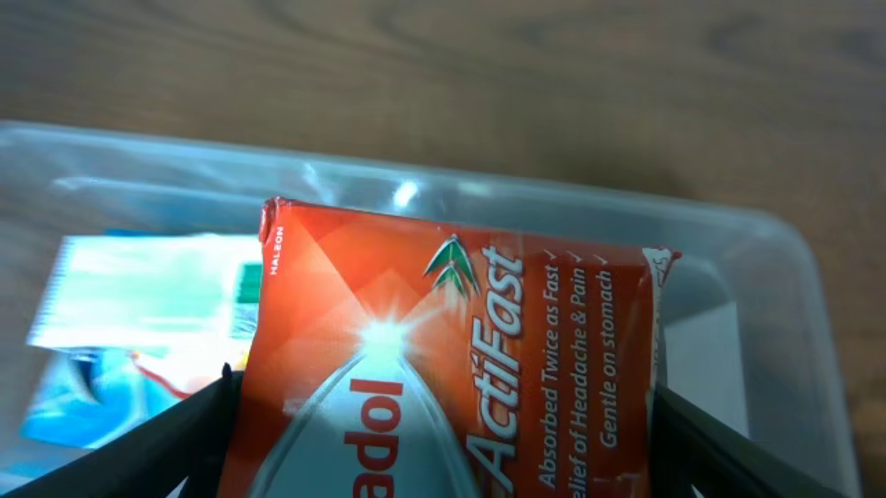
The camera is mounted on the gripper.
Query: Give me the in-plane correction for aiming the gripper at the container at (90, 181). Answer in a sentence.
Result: To line the gripper up with the container at (90, 181), it should move 6.1 inches left and 0.6 inches up.
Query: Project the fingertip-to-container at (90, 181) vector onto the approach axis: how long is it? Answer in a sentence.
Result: The approach depth from the fingertips to the container at (90, 181) is about 4.6 inches.
